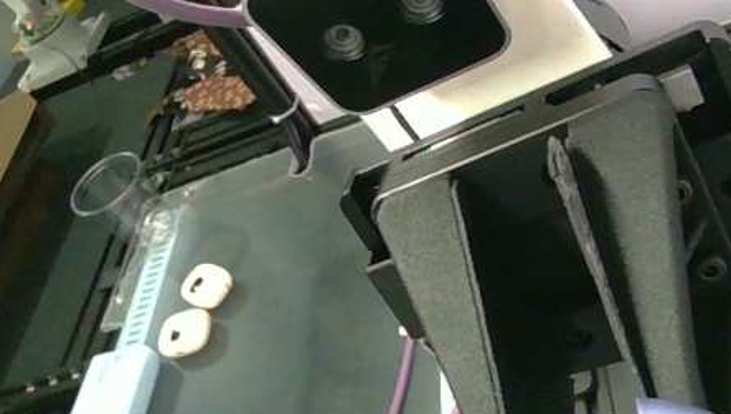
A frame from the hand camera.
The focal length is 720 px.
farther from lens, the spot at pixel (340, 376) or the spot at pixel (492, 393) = spot at pixel (340, 376)
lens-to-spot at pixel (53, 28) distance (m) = 1.296
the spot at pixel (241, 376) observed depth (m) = 0.675
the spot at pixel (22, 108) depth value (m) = 2.893
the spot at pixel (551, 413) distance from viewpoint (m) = 0.147
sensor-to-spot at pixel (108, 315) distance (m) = 0.832
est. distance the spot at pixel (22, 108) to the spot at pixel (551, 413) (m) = 3.102
